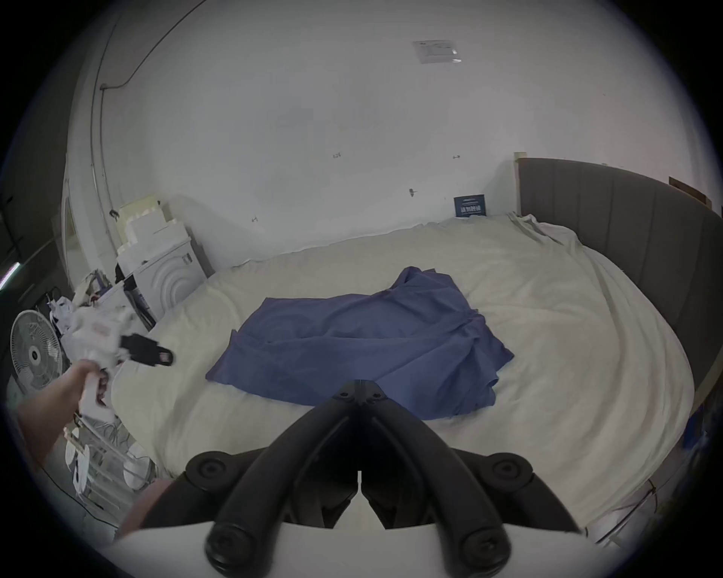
Q: what depth is the spot at (372, 345) at
Round it. Don't use digits.
A: Thirty-eight centimetres
Q: what depth is the spot at (414, 193) at
Round it. Don't use digits.
A: One hundred three centimetres
Q: what depth is the spot at (205, 437) at
Round it. Don't use digits.
A: Twenty-eight centimetres
Q: what depth is the spot at (319, 304) at
Round it. Don't use digits.
A: Fifty-eight centimetres
Q: what depth is the spot at (349, 211) at
Round it. Don't use digits.
A: One hundred thirteen centimetres
Q: what depth is the spot at (458, 181) at
Round it. Don't use digits.
A: Ninety-six centimetres
Q: What is the distance between the camera and the spot at (440, 147)? Round it. Don't use digits.
A: Eighty-nine centimetres
Q: how far is the spot at (414, 193) from the spot at (440, 147) in real life
Round it. Don't use digits.
A: Twenty-nine centimetres
